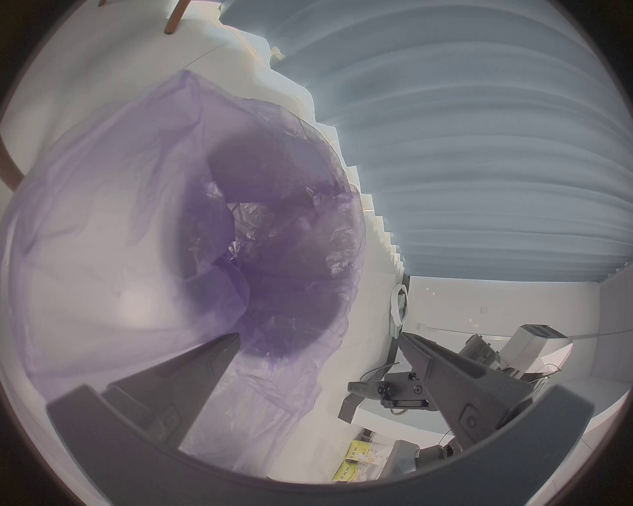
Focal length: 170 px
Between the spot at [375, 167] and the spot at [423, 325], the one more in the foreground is the spot at [375, 167].
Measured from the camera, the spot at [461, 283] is 144.6 cm away.
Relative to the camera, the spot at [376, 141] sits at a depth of 51.6 cm.
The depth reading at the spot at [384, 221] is 101.9 cm.
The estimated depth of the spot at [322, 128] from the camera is 55.3 cm.
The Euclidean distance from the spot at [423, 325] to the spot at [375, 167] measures 171.5 cm.
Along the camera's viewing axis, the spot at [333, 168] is 18.7 cm out.
